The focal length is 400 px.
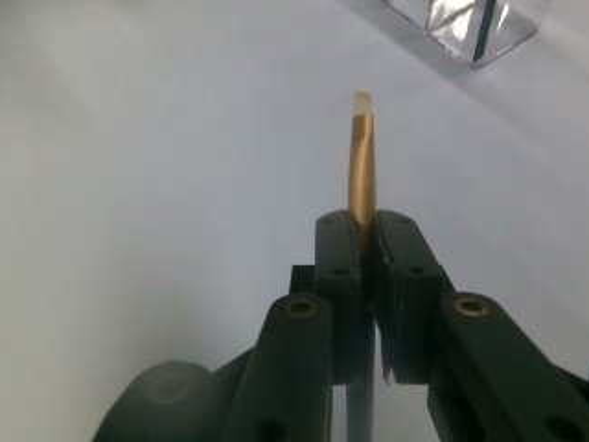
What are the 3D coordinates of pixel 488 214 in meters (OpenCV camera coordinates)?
(0.093, -0.003, 0.184)

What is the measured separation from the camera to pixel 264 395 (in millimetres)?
48

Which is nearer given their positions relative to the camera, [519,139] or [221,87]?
[519,139]

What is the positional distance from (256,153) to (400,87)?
3.62 inches

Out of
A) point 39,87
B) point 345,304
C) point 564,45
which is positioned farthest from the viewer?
point 39,87

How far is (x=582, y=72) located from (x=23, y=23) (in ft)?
1.241

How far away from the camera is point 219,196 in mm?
212

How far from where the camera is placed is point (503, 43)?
220 millimetres

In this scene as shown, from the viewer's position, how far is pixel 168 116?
0.243 m

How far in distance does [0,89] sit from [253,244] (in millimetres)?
212

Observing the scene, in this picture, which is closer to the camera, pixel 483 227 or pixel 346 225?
pixel 346 225

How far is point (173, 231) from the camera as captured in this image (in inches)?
8.12

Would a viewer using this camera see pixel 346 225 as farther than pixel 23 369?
No

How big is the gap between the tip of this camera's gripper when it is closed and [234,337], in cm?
9.0

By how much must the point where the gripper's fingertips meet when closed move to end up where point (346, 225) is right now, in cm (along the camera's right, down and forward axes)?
(-0.6, -0.5, -2.1)

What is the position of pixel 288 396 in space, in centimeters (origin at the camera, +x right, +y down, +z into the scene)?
(-0.1, 2.1, 4.7)

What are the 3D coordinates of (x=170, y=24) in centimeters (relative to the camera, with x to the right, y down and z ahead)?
(-8.5, -13.6, 28.3)

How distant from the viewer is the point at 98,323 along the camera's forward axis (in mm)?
190

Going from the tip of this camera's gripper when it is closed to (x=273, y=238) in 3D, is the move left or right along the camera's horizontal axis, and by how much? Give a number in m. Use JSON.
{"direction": "left", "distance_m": 0.028}

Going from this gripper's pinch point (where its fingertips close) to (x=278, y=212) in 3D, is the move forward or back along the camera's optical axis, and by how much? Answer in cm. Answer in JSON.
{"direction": "forward", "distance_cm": 9.1}

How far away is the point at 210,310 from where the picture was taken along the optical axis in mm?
184

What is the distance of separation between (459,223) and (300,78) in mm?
129

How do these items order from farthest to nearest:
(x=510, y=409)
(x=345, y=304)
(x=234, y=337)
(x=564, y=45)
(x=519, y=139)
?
(x=564, y=45), (x=519, y=139), (x=234, y=337), (x=345, y=304), (x=510, y=409)

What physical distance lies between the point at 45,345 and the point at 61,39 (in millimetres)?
215

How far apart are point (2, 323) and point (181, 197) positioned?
3.89 inches

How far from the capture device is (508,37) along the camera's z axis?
218 mm

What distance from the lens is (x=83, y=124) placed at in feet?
0.819
